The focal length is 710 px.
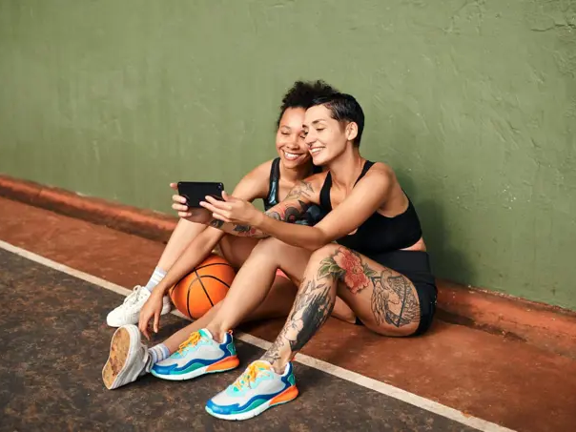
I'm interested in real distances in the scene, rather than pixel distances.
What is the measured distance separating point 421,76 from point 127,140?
312 cm

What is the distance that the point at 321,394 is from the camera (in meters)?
3.46

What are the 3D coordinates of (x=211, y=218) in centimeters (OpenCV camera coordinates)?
(-39, 1, 362)

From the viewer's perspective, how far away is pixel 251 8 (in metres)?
5.36

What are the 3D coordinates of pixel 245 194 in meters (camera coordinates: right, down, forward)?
(-0.26, -0.14, 4.38)

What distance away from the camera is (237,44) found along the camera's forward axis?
216 inches

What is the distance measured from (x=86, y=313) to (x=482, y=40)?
2.94m

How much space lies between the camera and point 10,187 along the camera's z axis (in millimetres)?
7634

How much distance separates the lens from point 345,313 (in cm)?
423

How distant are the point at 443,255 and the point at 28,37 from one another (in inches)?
198

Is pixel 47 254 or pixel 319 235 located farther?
pixel 47 254

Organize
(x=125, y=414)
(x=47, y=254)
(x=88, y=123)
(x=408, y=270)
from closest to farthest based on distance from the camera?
(x=125, y=414), (x=408, y=270), (x=47, y=254), (x=88, y=123)

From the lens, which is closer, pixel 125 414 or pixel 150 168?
pixel 125 414

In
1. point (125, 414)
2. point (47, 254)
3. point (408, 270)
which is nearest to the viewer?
point (125, 414)

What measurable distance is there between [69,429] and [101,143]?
4118 mm

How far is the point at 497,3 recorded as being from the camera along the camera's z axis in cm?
409

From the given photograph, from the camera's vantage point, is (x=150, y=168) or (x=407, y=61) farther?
(x=150, y=168)

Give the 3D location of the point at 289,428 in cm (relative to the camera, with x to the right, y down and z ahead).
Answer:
(1, 95, 315)

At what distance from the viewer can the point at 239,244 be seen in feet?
14.3

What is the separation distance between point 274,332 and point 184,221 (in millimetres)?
892

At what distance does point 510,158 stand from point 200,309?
2.03 meters

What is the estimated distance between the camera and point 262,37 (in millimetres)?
5315

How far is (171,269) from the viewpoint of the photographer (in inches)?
159
